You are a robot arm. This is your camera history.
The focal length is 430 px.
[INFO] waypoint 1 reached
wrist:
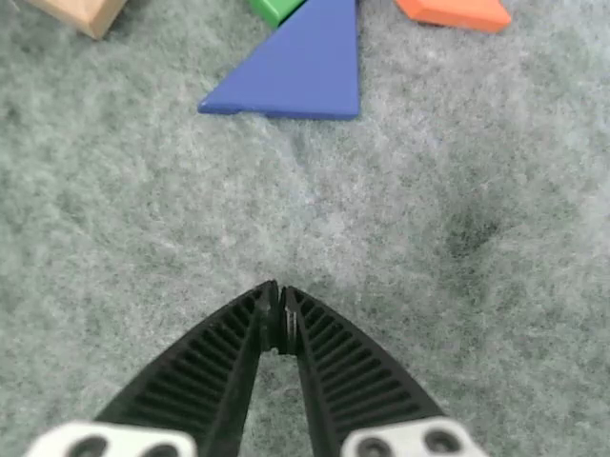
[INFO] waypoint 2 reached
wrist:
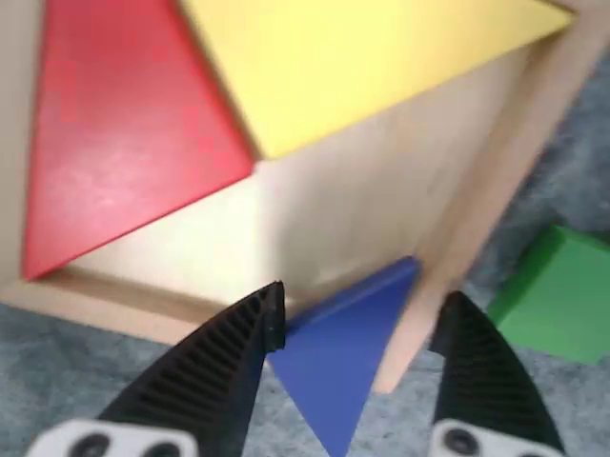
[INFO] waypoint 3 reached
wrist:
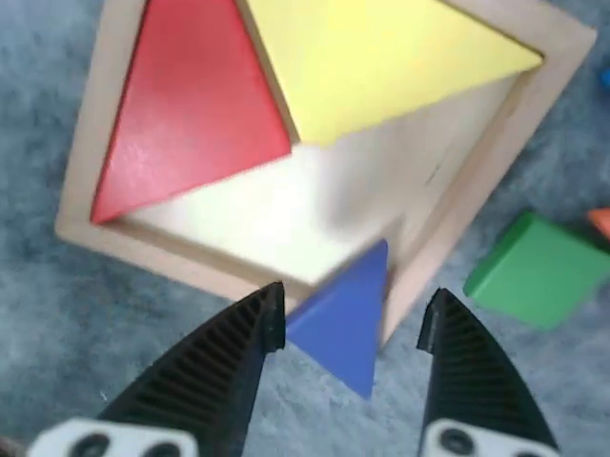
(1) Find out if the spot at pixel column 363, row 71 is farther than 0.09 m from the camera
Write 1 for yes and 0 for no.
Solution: 1
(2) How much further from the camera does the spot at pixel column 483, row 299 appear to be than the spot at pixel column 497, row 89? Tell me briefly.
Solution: 0.03 m.
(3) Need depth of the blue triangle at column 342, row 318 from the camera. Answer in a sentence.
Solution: That's 0.15 m.
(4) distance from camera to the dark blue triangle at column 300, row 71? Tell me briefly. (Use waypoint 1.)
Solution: 0.13 m or so.
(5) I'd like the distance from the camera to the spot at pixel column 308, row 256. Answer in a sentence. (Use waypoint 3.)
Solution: It's roughly 0.15 m from the lens.
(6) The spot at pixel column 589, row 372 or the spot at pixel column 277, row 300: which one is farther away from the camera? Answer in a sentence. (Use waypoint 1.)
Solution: The spot at pixel column 589, row 372 is the farther one.
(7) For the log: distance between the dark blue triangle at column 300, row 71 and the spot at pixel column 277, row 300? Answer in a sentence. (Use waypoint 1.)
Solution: I get 0.07 m.
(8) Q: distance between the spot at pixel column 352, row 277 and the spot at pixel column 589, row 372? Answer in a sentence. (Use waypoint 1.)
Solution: It's about 0.09 m.
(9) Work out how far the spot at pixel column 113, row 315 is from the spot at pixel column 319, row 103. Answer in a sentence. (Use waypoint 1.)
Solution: My estimate is 0.09 m.
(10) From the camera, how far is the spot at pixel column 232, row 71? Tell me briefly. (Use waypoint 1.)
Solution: Approximately 0.13 m.
